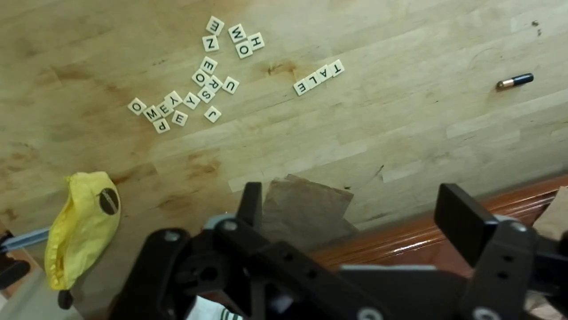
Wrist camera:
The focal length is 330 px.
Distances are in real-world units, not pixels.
- distance from pixel (349, 132) to pixel (45, 110): 43.7 centimetres
- depth of the yellow banana-shaped pouch: 47.6 centimetres
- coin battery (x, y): not in the image
- depth at the battery: 49.8 centimetres
